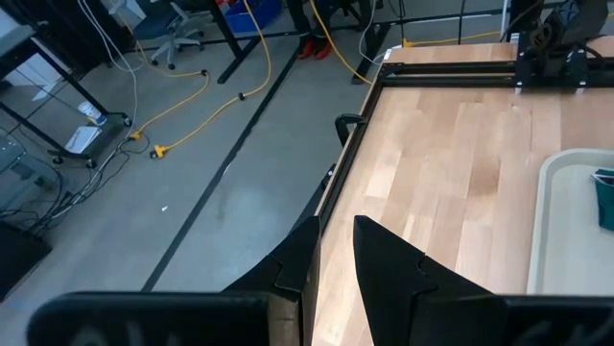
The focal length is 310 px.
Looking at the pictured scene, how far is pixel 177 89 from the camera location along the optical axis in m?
3.17

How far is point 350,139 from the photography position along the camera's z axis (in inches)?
29.44

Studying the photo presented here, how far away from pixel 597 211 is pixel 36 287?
282.5 centimetres

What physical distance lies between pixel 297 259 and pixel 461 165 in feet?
2.09

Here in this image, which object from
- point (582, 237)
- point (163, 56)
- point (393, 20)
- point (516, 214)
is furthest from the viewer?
point (163, 56)

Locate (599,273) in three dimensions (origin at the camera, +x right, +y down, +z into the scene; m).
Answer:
(0.415, 0.139, 0.440)

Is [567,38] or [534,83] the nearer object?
[567,38]

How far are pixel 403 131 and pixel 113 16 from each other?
14.069 feet

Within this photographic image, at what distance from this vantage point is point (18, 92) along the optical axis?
3.65m

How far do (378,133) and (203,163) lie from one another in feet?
5.94

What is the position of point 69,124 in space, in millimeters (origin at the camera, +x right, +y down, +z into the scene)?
(-2410, -516, 3085)

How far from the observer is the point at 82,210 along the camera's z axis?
2415 millimetres

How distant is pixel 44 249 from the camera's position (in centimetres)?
222.5

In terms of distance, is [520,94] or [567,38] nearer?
[567,38]

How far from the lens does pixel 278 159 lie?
209.7cm

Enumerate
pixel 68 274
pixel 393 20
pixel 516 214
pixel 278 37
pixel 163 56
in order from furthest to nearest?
pixel 163 56
pixel 278 37
pixel 393 20
pixel 68 274
pixel 516 214

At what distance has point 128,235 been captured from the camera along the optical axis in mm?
2073

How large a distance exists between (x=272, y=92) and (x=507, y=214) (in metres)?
2.30

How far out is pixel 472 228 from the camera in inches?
21.24

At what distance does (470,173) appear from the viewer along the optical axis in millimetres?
607

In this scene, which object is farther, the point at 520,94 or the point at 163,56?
the point at 163,56

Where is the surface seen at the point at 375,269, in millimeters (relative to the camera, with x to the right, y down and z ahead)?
(15, 22, 72)

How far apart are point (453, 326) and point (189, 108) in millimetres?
3108
